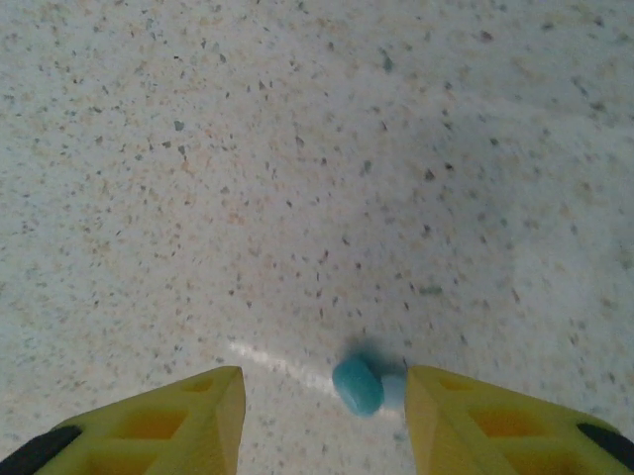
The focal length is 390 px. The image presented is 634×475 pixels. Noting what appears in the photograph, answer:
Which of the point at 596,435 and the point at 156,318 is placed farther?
the point at 156,318

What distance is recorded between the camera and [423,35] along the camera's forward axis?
114 mm

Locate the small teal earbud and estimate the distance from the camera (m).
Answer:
[358, 384], 0.133 m

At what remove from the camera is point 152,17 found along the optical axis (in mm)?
137

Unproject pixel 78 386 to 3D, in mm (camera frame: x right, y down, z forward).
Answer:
(-120, 73, 192)

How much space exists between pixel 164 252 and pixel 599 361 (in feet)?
0.524

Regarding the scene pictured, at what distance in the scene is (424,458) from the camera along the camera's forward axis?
0.078 meters

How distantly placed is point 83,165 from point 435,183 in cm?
14.1

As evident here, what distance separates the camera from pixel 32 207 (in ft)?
0.570

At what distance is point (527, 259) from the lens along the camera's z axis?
0.120 m

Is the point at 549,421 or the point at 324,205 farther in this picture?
the point at 324,205

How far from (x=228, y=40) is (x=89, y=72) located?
0.061m

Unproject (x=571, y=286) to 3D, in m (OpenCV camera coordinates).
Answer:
(0.078, 0.014, 0.118)

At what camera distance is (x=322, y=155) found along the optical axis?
131 mm

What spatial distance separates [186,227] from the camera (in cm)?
15.3

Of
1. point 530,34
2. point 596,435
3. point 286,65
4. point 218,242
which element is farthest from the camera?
point 218,242

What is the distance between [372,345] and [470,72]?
9.6cm

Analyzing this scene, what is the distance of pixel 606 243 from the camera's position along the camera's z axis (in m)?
0.113
